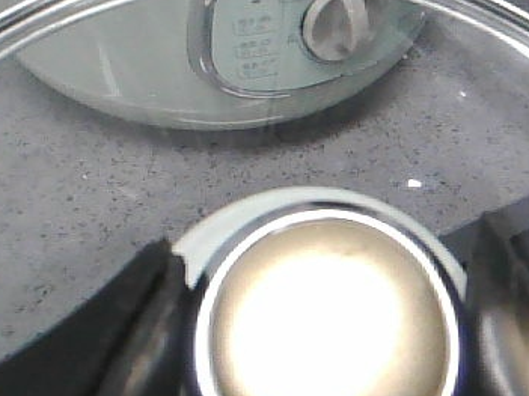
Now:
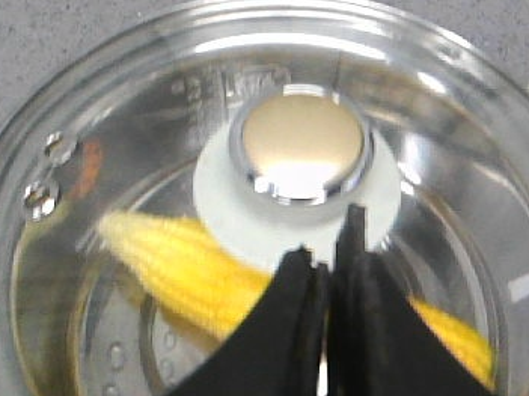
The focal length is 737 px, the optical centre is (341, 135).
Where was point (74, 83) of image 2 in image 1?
out of view
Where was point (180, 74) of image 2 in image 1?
out of view
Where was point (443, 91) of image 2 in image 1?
out of view
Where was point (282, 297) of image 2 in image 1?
on the gripper
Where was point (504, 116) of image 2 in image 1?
out of view
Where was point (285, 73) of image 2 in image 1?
out of view
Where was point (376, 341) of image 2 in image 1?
on the gripper
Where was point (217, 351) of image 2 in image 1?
on the gripper
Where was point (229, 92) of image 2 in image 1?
out of view
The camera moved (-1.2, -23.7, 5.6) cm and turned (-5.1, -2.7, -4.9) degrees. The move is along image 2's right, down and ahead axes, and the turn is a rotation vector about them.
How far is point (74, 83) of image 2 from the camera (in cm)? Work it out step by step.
Match in image 1: out of view, so can't triangulate
Depth: about 31.0 cm
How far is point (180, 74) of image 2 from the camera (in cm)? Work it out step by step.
Match in image 1: out of view, so can't triangulate
Depth: about 33.7 cm
